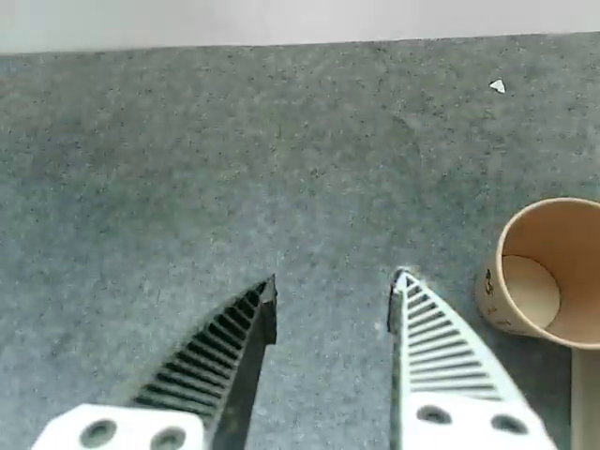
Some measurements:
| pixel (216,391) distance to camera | 8.8 cm |
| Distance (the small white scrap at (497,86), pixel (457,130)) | 4.8 cm |
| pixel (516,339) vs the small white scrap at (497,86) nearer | pixel (516,339) |
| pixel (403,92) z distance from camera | 33.5 cm |
